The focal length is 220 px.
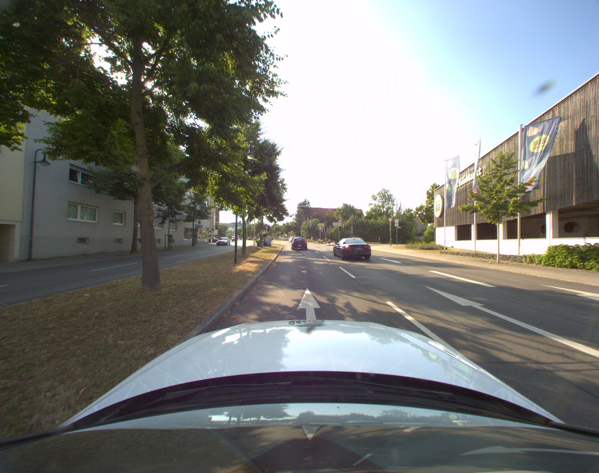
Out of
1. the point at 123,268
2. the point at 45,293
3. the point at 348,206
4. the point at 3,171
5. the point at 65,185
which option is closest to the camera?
the point at 45,293

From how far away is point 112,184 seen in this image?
1631cm

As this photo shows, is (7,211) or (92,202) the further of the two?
(92,202)

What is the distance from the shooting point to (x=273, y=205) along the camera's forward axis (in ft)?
54.7

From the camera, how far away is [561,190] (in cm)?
1214

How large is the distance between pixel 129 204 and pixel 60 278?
16695 millimetres

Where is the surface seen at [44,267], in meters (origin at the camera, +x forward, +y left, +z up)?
(11.96, 13.80, -1.70)

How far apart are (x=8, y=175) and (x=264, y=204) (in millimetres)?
14509

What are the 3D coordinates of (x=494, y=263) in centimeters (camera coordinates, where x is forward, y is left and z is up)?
(1168, -996, -148)

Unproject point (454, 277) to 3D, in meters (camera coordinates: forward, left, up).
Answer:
(8.13, -5.48, -1.52)

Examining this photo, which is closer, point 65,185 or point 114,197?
point 65,185

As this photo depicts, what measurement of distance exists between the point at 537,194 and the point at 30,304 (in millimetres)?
22467

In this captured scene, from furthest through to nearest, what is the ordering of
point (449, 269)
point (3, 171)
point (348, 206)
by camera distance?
point (348, 206), point (3, 171), point (449, 269)

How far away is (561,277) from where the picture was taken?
7.74m

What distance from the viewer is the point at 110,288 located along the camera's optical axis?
630 cm

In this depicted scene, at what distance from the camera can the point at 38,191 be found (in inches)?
563

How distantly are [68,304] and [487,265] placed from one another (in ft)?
50.8

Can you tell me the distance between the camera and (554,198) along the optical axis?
1255 cm

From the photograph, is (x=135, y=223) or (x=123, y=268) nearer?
(x=123, y=268)

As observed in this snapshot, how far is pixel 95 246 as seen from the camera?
734 inches

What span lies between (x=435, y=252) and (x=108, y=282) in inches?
862

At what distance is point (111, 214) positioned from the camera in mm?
20316

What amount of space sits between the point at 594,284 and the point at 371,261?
808cm
